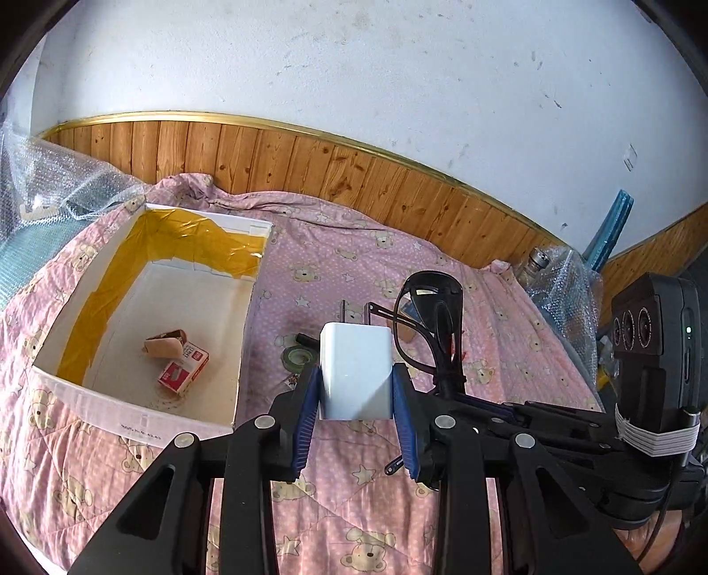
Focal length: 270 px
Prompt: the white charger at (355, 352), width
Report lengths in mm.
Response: About 29 mm.

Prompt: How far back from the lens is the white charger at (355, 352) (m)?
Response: About 0.113 m.

